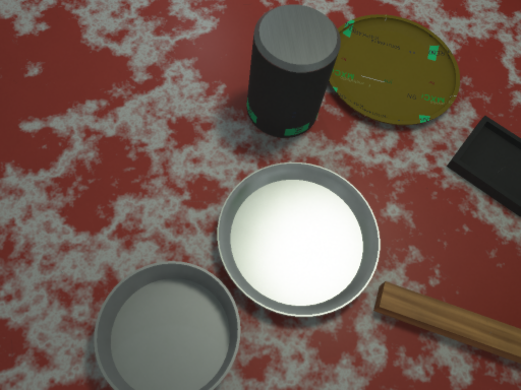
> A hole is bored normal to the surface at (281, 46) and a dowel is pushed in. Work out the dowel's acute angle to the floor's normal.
About 0 degrees.
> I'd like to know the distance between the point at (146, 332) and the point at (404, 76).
About 37.7 cm.
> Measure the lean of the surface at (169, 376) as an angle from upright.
About 90 degrees.
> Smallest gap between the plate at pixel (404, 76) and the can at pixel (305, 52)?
About 2.1 cm.
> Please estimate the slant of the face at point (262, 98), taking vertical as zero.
About 0 degrees.
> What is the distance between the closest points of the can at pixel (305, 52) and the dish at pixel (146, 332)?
About 15.8 cm.
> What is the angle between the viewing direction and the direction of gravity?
About 26 degrees.
